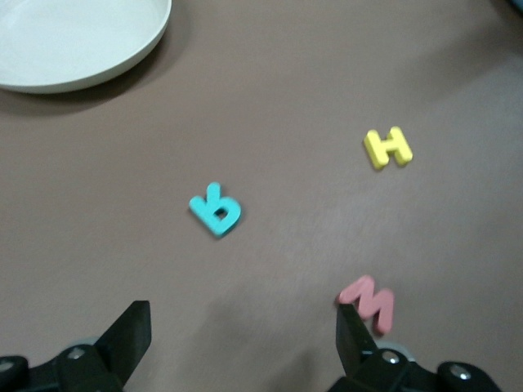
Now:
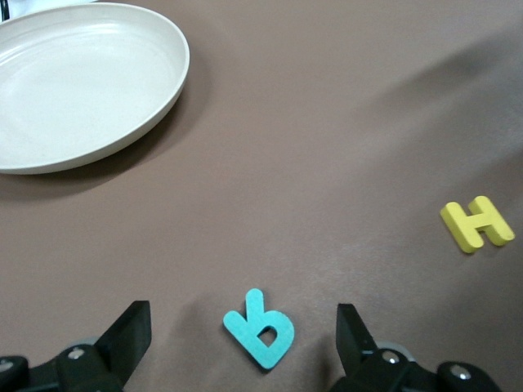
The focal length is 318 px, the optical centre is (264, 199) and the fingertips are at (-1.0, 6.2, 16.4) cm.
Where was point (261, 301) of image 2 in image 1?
[219, 191]
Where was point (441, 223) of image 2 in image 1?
[362, 146]
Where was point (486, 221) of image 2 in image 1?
[394, 145]
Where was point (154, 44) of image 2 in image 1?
out of view
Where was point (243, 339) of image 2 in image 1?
[203, 214]
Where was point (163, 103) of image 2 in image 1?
[149, 39]
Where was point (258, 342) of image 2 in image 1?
[213, 216]
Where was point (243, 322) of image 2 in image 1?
[204, 203]
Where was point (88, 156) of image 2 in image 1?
[85, 80]
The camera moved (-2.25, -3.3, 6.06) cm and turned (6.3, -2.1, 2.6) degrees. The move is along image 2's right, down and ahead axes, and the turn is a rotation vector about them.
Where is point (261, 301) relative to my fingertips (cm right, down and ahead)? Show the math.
Match in image 1: (219, 191)
Lens distortion: small
Without the rotation = (219, 191) rotated by (-6.3, 2.1, -2.6) degrees = (231, 228)
Parallax in y = 228 - 301 = -73 px
Pixels from centre = 228 - 199 = 29 px
Depth = (focal length * move down - pixels from centre * move ahead) / parallax = (318 * (-3.3) - 29 * 6.06) / (-73) = (-1049.4 - 175.74) / (-73) = -1225.14 / (-73) = 16.8 cm
Right of the camera = (x - centre x) * depth / focal length = (261 - 264) * 16.8 / 318 = -0.2 cm
Down from the camera = (y - centre y) * depth / focal length = (301 - 199) * 16.8 / 318 = 5.4 cm
Offset = (right, down, depth) - fingertips = (-0.2, 5.4, 16.8) - (-1.0, 6.2, 16.4) = (0.8, -0.8, 0.4) cm
Between the fingers? yes
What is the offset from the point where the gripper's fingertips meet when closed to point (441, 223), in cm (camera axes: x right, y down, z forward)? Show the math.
Match in image 1: (362, 146)
Lens distortion: small
Without the rotation = (362, 146) rotated by (-6.3, 2.1, -2.6) degrees = (372, 176)
Parallax in x = 372 - 441 = -69 px
Pixels from centre = 372 - 264 = 108 px
Depth = (focal length * move right - pixels from centre * move ahead) / parallax = (318 * (-2.25) - 108 * 6.06) / (-69) = (-715.5 - 654.48) / (-69) = -1369.98 / (-69) = 19.9 cm
Right of the camera = (x - centre x) * depth / focal length = (441 - 264) * 19.9 / 318 = 11.1 cm
Down from the camera = (y - centre y) * depth / focal length = (223 - 199) * 19.9 / 318 = 1.5 cm
Offset = (right, down, depth) - fingertips = (11.1, 1.5, 19.9) - (-1.0, 6.2, 16.4) = (12.1, -4.7, 3.5) cm
Between the fingers? no
